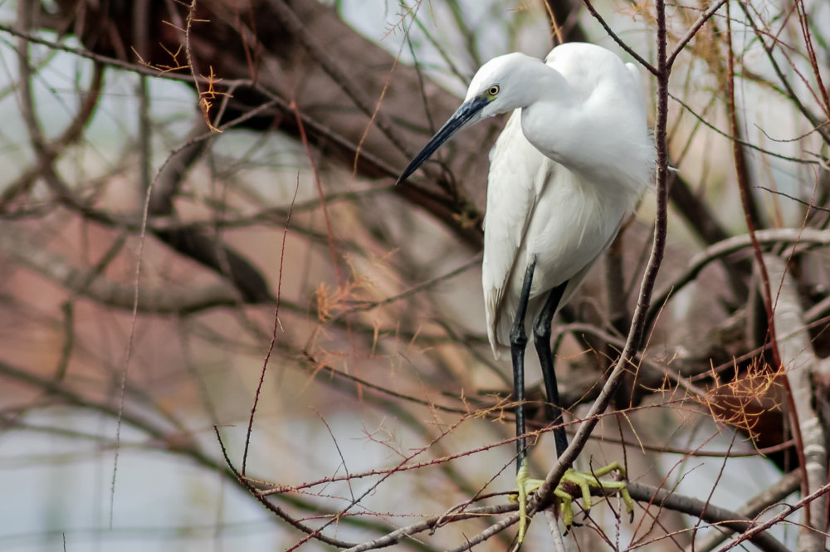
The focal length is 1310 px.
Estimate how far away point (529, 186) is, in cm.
110.4
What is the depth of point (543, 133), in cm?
95.6
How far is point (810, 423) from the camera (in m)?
1.054
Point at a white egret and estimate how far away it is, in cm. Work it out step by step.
Location: (551, 201)
Edge pixels: (522, 537), (563, 47)
Size in pixels = √((563 - 522)² + (537 - 47)²) = 492 px
Physical size ≈ 40.0 cm
Distance = focal length × physical size / size in pixels = 1310 × 40.0 / 492 = 106.5 cm
